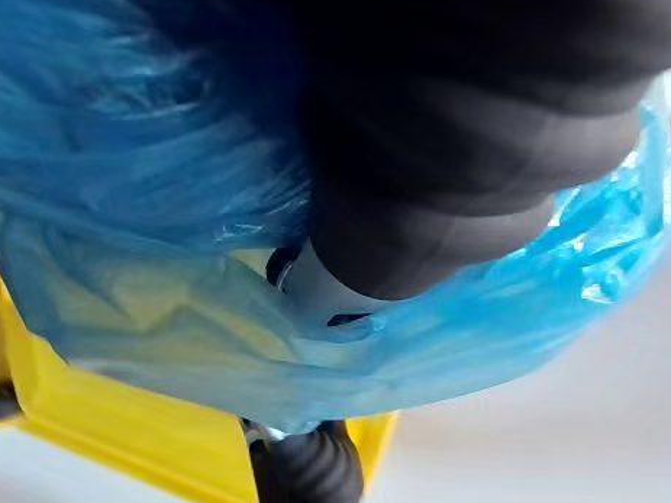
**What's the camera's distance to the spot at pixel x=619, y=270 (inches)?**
Depth: 5.4in.

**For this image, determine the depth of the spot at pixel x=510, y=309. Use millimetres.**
141mm, roughly.

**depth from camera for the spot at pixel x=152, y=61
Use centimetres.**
It's about 7.9cm away.

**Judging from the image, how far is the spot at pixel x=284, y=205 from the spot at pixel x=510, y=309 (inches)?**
That's roughly 3.2in.

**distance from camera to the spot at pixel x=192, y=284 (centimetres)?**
Looks like 13.7cm.

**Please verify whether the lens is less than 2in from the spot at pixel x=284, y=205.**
no

